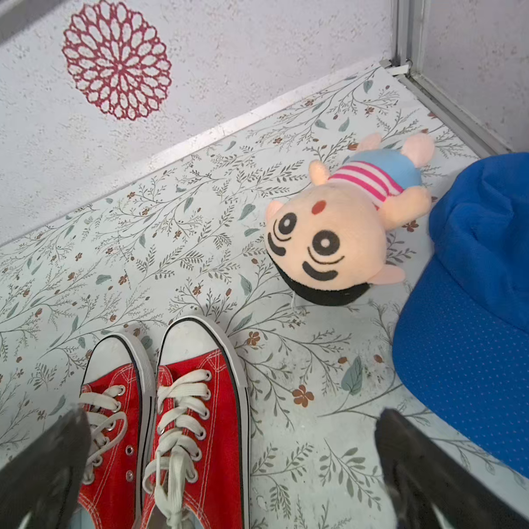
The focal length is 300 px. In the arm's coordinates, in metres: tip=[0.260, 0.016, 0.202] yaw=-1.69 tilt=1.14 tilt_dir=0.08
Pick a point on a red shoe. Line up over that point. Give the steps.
Red shoe: at (198, 469)
Spot straight below the gripper: (330, 469)
Offset right in the image ≈ -0.088 m
Offset up in the image ≈ -0.003 m
Image right, in the arm's axes = (cos(yaw), sin(yaw)) = (cos(-1.69), sin(-1.69)) = (-0.119, -0.993)
Image up, in the arm's axes = (-sin(yaw), cos(yaw)) = (0.993, -0.119)
Move = offset right × image right + offset up × image up = -0.088 × (-0.119, -0.993) + (-0.003) × (0.993, -0.119) = (0.007, 0.088) m
Target = tip + move = (0.260, 0.016) + (0.007, 0.088) = (0.267, 0.104) m
Length of the move = √(0.007² + 0.088²) = 0.088 m
Already lined up (within 0.02 m)? 0.088 ≥ 0.02, so no
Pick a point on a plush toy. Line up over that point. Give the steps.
Plush toy: at (327, 243)
Spot straight below the gripper: (330, 469)
Offset right in the image ≈ 0.036 m
Offset up in the image ≈ 0.146 m
Image right, in the arm's axes = (cos(yaw), sin(yaw)) = (cos(-1.69), sin(-1.69)) = (-0.119, -0.993)
Image up, in the arm's axes = (-sin(yaw), cos(yaw)) = (0.993, -0.119)
Move = offset right × image right + offset up × image up = 0.036 × (-0.119, -0.993) + 0.146 × (0.993, -0.119) = (0.141, -0.053) m
Target = tip + move = (0.260, 0.016) + (0.141, -0.053) = (0.401, -0.037) m
Length of the move = √(0.141² + (-0.053)²) = 0.151 m
Already lined up (within 0.02 m)? 0.151 ≥ 0.02, so no
